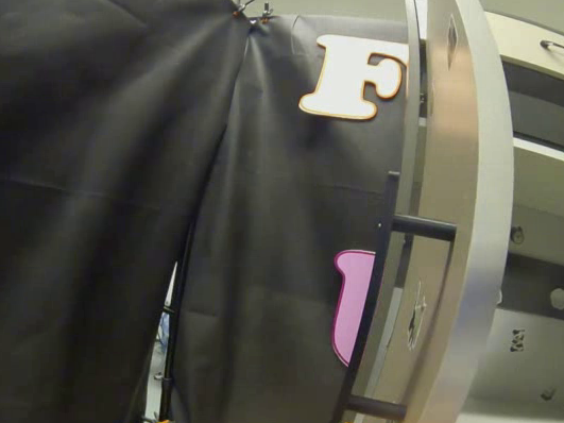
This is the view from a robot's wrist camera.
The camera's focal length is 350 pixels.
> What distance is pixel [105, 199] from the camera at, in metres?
Roughly 0.488 metres
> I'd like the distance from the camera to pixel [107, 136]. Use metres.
Roughly 0.490 metres
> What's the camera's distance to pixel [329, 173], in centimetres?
Roughly 74.6 centimetres
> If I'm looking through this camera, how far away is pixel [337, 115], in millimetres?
Roughly 761 millimetres
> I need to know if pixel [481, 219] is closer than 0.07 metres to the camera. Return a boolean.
False
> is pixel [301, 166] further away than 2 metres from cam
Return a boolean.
False
